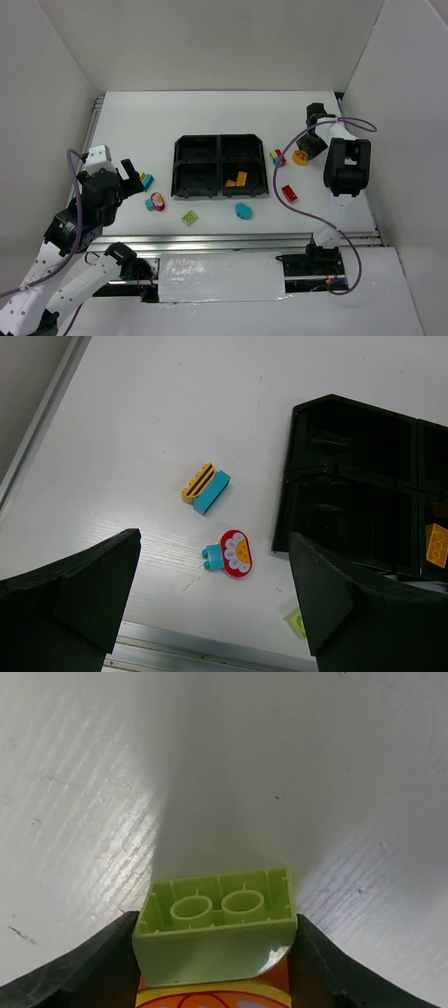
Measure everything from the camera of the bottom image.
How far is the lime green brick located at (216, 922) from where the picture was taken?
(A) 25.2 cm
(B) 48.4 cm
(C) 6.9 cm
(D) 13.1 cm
(D) 13.1 cm
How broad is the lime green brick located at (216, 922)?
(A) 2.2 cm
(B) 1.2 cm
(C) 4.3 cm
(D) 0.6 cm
(C) 4.3 cm
